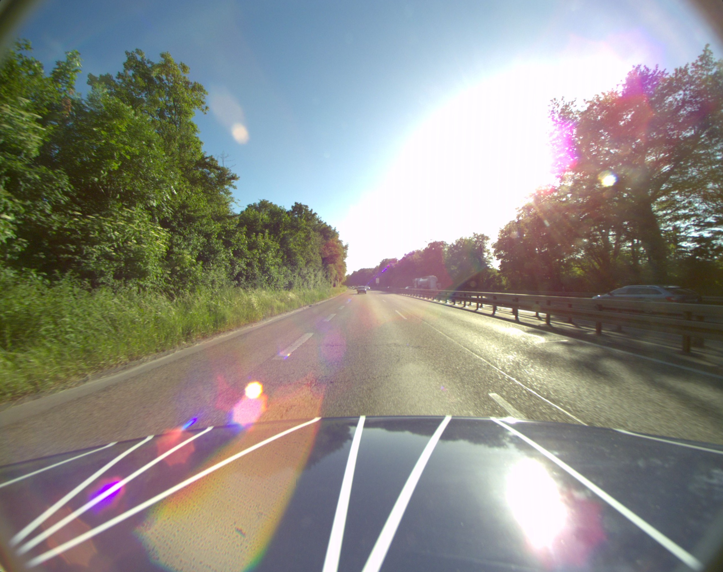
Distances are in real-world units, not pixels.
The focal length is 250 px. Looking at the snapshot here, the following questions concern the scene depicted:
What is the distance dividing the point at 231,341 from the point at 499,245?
149 ft

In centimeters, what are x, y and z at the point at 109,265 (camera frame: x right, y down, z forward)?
(-814, -74, 814)

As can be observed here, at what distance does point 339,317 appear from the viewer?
43.8ft

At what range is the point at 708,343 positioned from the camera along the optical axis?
465 cm

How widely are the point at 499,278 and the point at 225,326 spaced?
46.1 metres

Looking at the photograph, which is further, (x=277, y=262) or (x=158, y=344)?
(x=277, y=262)

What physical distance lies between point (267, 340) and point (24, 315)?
482 cm

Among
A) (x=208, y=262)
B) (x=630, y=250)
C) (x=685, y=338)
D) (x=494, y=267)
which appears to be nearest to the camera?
(x=685, y=338)

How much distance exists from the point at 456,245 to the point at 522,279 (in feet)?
77.0

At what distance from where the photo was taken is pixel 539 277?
34.4 meters

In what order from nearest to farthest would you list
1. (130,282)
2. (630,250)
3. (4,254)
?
1. (4,254)
2. (130,282)
3. (630,250)

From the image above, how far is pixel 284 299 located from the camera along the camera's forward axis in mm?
17496

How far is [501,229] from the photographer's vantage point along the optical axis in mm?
42866

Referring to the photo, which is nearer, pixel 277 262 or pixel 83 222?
pixel 83 222

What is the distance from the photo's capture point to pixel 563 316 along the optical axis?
8.13 metres

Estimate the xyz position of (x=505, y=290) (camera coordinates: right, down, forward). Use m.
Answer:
(20.85, 0.28, 37.08)

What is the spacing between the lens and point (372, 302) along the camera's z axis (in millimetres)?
23356

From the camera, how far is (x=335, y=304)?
23.0 meters

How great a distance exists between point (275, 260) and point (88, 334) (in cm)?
1680

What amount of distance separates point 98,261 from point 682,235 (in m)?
33.1

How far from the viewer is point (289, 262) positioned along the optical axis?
2579 cm

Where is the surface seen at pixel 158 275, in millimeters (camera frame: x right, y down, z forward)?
(-7510, -476, 9339)

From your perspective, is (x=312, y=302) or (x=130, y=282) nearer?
(x=130, y=282)
